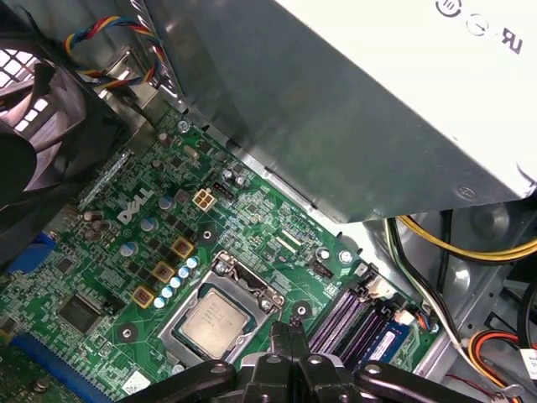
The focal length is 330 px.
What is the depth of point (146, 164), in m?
0.210
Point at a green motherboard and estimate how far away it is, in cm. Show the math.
Location: (178, 201)
Opposite edges: (93, 385), (258, 175)
Apparent size = sqrt((258 - 93)^2 + (385 - 175)^2) = 267 px
Actual size ≈ 16.0 cm
Distance = focal length * actual size / apparent size = 330 * 16.0 / 267 = 19.8 cm
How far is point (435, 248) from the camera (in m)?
0.230
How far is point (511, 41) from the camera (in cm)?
7.8
